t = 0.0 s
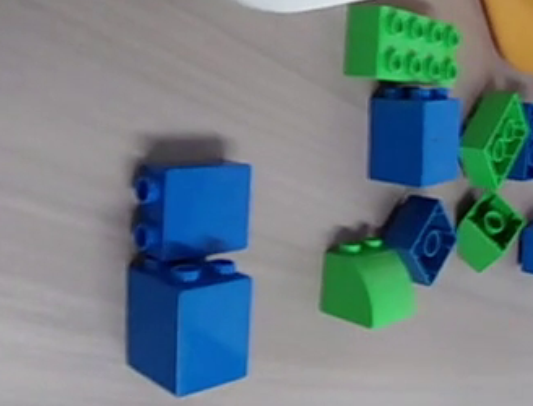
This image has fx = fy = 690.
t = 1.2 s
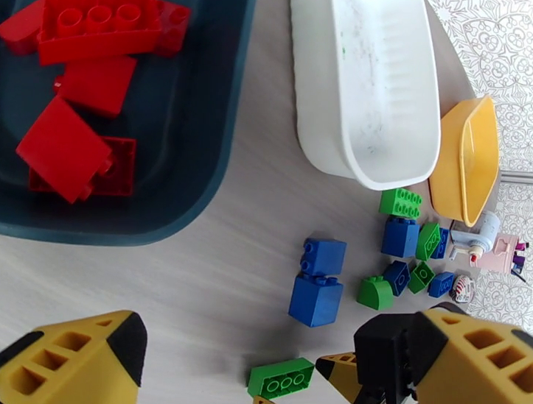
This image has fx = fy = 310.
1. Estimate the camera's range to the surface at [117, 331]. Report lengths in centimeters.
I'd say 7.6 cm.
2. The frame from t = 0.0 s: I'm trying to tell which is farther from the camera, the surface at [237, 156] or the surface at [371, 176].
The surface at [371, 176].
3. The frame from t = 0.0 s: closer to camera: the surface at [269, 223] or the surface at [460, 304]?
The surface at [269, 223] is closest.
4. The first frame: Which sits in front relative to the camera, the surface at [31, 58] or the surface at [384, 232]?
The surface at [31, 58] is nearer the lens.
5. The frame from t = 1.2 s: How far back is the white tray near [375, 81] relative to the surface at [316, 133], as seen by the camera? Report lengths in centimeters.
8.8 cm more distance.
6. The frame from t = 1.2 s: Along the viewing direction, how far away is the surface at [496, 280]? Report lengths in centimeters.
69.8 cm or so.
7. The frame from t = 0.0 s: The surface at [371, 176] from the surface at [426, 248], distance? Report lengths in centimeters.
That's roughly 4.7 cm.
